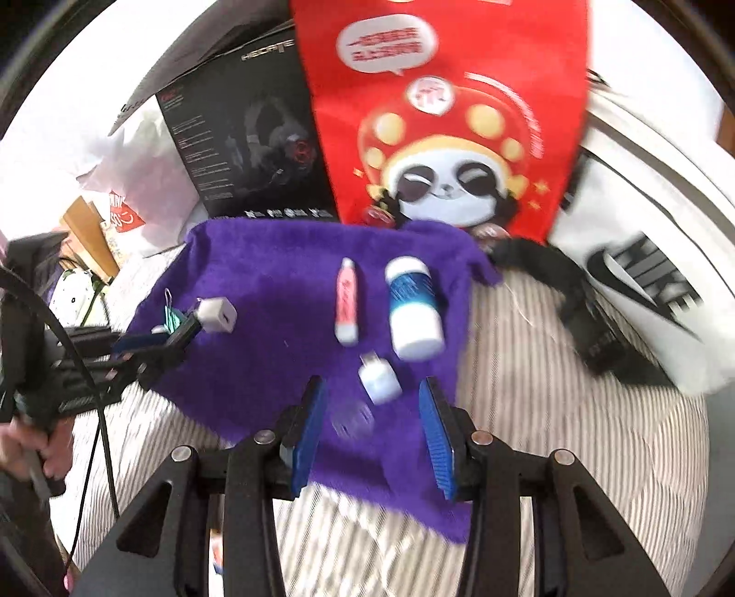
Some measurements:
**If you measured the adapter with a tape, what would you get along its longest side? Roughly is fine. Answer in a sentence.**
It comes to about 4 cm.

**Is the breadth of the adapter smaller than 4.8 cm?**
Yes

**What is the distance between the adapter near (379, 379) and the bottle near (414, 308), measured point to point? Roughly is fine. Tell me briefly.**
Just about 6 cm.

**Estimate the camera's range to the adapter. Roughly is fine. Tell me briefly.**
Approximately 18 cm.

